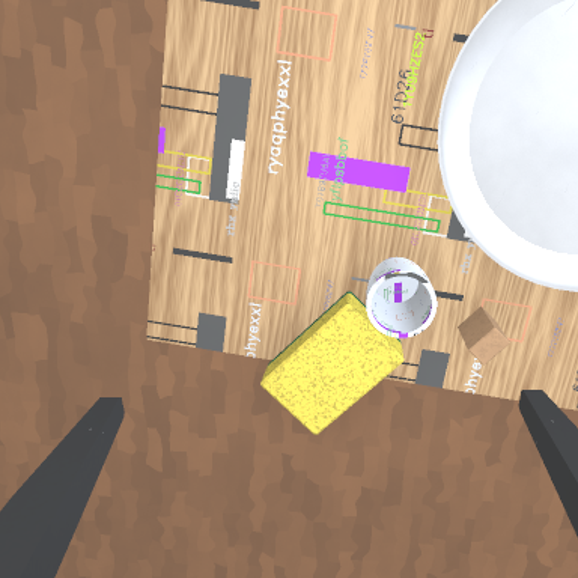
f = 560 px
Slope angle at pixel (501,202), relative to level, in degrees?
0 deg.
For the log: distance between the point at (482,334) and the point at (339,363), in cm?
10.8 cm.
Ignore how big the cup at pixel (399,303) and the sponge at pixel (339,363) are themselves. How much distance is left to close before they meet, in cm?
0.8 cm.
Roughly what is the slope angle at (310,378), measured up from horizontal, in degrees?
0 deg.
